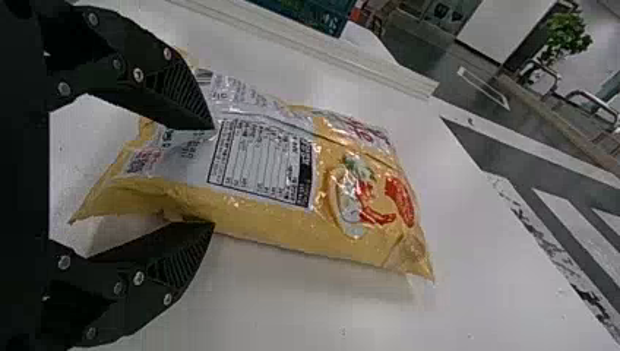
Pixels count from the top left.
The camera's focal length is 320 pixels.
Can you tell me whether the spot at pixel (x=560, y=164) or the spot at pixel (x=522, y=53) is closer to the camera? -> the spot at pixel (x=560, y=164)
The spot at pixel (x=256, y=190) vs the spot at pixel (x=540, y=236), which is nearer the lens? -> the spot at pixel (x=256, y=190)
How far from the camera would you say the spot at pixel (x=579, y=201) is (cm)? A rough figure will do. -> 326 centimetres
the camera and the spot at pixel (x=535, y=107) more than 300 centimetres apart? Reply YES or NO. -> YES
